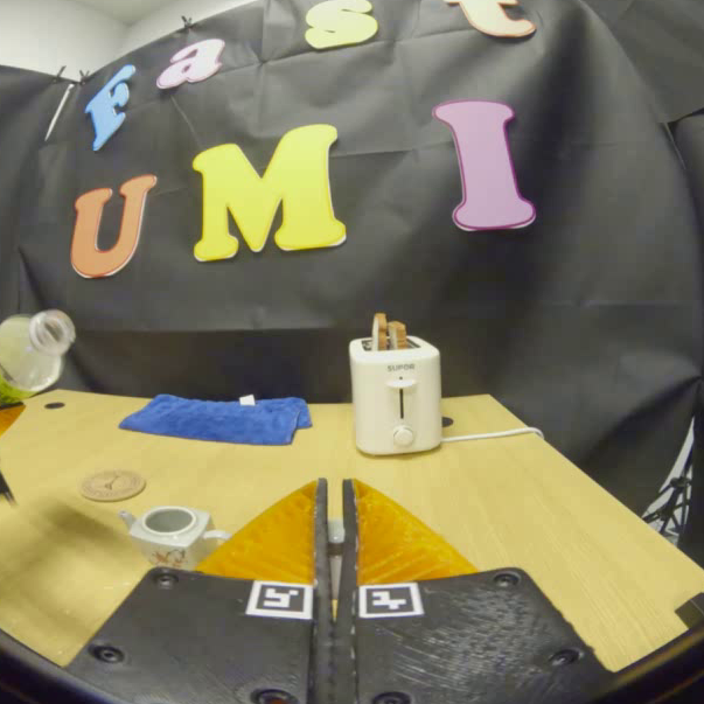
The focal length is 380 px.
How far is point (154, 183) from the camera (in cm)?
85.2
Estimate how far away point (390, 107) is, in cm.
66.1
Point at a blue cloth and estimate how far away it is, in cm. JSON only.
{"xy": [267, 422], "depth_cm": 67.3}
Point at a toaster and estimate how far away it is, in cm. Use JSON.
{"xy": [397, 375], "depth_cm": 49.1}
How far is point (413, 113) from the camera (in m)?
0.65
